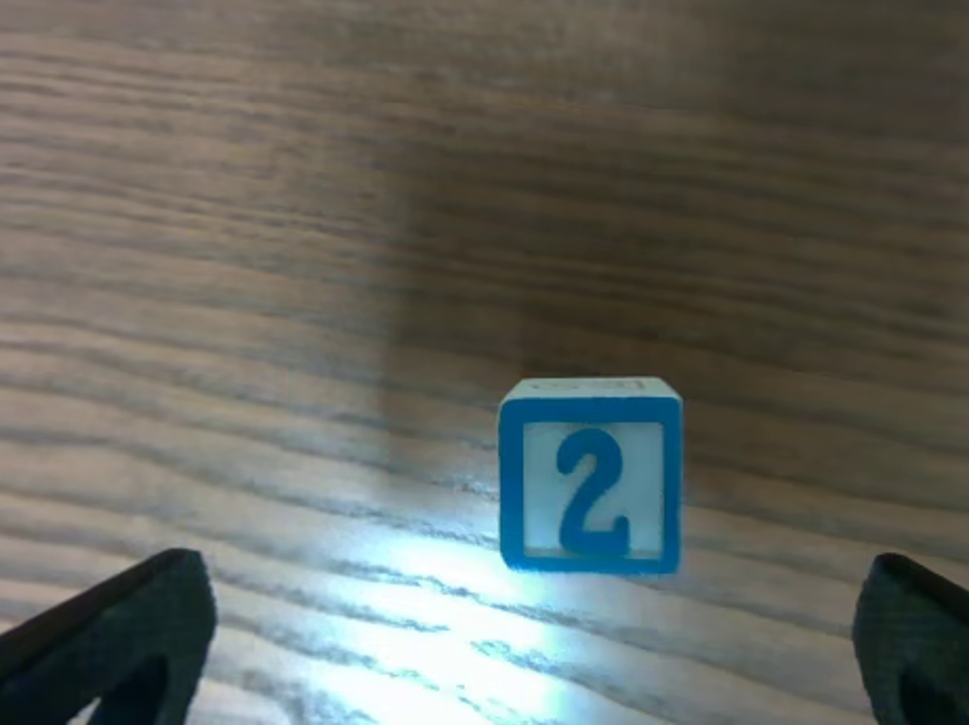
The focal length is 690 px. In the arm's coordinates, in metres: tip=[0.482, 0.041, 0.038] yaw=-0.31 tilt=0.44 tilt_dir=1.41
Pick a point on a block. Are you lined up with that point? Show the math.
Block: pixel (591, 429)
Where the gripper would land: (528, 555)
Error right in the picture ≈ 0.010 m
Error up in the picture ≈ 0.021 m
Picture right, in the arm's axes = (cos(yaw), sin(yaw)) = (cos(-0.31), sin(-0.31)) = (0.952, -0.305)
Picture up, in the arm's axes = (-sin(yaw), cos(yaw)) = (0.305, 0.952)
Move = error right × picture right + error up × picture up = 0.010 × (0.952, -0.305) + 0.021 × (0.305, 0.952) = (0.016, 0.017) m
Target = tip + move = (0.482, 0.041) + (0.016, 0.017) = (0.498, 0.058) m
Length of the move = √(0.016² + 0.017²) = 0.023 m
Lined up (within 0.02 m)? 0.023 ≥ 0.02, so no
